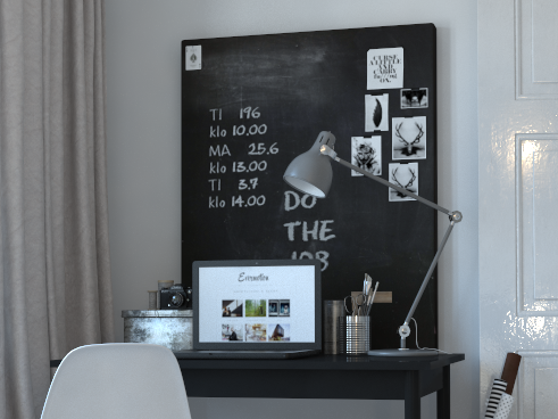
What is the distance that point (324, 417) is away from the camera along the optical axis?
3.60 meters

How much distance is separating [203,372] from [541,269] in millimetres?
1155

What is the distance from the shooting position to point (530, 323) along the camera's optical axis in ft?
10.6

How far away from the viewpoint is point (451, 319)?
3.48 metres

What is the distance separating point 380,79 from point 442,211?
1.85 feet

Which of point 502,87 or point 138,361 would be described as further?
point 502,87

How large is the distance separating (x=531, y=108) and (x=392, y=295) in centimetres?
79

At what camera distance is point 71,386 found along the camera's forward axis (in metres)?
2.44

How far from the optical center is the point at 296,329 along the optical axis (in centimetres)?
326

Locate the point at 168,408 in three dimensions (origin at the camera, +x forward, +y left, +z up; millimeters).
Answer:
(2516, 274, -493)

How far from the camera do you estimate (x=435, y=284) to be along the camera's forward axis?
347 centimetres

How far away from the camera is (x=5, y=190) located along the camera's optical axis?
327 centimetres

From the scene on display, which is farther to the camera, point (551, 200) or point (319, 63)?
point (319, 63)

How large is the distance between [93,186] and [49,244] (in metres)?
0.38

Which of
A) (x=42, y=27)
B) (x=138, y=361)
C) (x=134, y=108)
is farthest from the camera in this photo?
(x=134, y=108)

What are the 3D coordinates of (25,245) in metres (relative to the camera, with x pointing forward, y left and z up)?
(3.37, 0.81, -0.12)

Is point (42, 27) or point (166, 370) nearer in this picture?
point (166, 370)

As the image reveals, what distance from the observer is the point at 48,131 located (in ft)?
11.5

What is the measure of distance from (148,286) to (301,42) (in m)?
1.07

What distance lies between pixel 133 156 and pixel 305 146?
0.70 meters

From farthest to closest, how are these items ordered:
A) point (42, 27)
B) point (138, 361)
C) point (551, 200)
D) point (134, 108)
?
point (134, 108) > point (42, 27) > point (551, 200) > point (138, 361)

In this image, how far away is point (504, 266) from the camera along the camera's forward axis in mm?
3279

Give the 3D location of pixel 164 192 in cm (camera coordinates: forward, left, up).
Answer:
(388, 43, 6)
